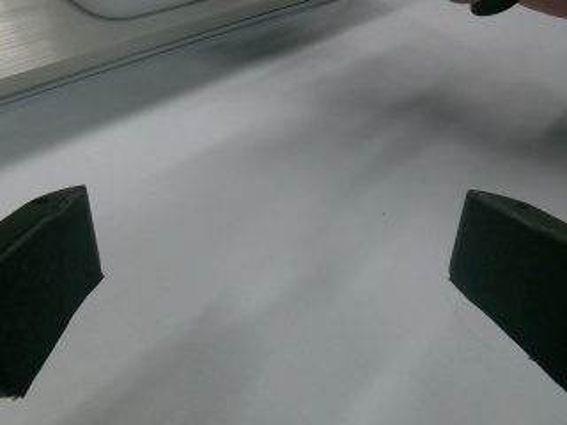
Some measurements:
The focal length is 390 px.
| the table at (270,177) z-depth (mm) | 191 |
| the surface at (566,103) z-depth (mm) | 287 |
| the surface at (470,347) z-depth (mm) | 152 |
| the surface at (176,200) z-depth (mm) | 171 |
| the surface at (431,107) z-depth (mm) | 256 |
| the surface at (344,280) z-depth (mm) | 161 |
